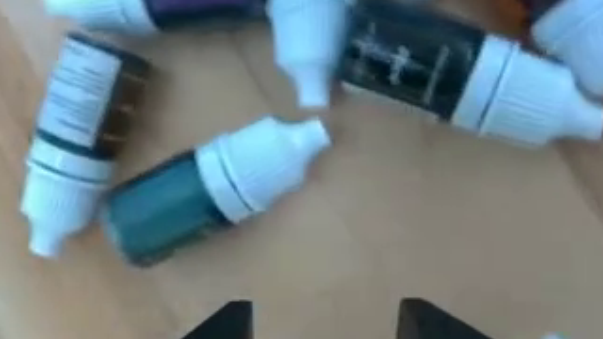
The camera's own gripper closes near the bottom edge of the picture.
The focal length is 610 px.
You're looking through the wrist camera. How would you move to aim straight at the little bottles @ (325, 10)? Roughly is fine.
left: 0 centimeters, then up: 5 centimeters

